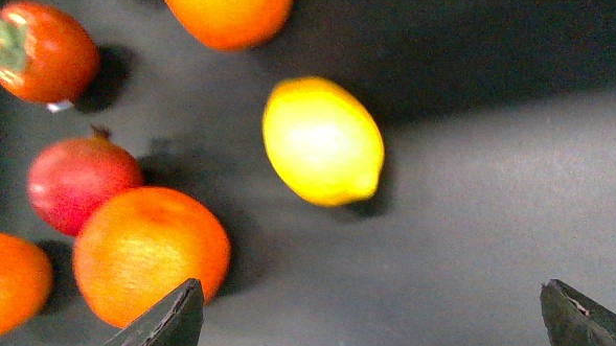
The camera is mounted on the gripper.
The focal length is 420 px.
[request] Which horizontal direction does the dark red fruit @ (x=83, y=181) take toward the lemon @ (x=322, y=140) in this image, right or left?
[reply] right
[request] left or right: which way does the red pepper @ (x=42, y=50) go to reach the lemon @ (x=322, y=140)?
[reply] right
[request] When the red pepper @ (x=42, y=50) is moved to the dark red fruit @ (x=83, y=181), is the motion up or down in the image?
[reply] down
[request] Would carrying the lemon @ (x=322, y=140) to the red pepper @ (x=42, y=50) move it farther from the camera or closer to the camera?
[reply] farther
